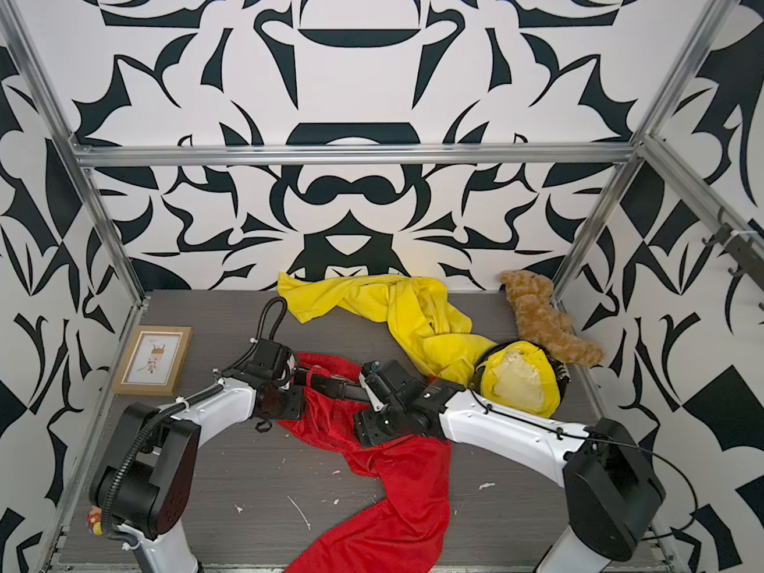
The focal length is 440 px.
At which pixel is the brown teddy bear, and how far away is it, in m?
(539, 319), 1.069 m
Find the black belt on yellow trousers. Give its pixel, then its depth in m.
(562, 375), 1.027 m
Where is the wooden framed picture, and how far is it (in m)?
(155, 359), 1.066 m
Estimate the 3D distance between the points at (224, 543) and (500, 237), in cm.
95.7
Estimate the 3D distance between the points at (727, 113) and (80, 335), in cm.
131.4
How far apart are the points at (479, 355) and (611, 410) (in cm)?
34.8
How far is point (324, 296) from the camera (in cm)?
119.7
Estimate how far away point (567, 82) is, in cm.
84.5
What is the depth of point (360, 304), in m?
1.135
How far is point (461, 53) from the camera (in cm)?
80.3
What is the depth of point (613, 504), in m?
0.457
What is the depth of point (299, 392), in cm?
86.6
